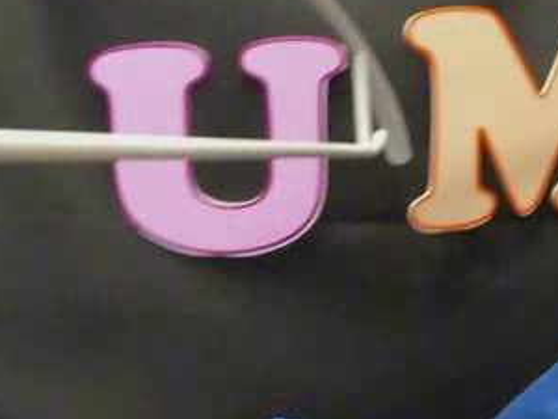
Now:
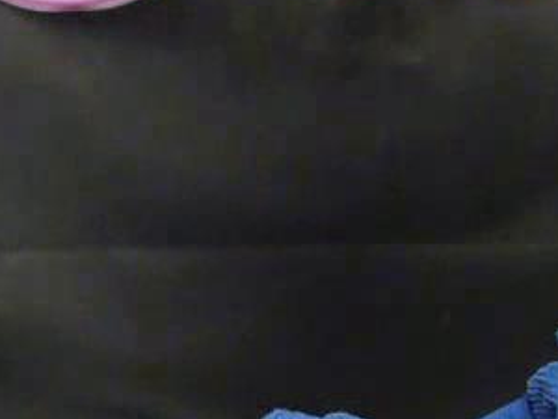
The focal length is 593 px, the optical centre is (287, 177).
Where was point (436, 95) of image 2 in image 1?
[525, 314]
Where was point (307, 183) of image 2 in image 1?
[418, 391]
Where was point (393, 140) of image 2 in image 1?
[490, 353]
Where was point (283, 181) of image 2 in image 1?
[397, 391]
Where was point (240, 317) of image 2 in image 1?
out of view
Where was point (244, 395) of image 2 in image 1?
out of view
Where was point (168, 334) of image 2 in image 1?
out of view
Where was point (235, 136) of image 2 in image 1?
[358, 357]
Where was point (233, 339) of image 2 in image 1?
out of view
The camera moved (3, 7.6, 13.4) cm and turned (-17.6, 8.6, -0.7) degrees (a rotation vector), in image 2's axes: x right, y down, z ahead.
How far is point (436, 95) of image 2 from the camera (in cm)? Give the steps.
Same point in image 1: (525, 314)
Lens distortion: too large to triangulate
Depth by eye ≈ 62.2 cm
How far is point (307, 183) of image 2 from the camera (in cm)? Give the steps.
Same point in image 1: (418, 391)
Lens distortion: too large to triangulate
Depth by eye ≈ 65.2 cm
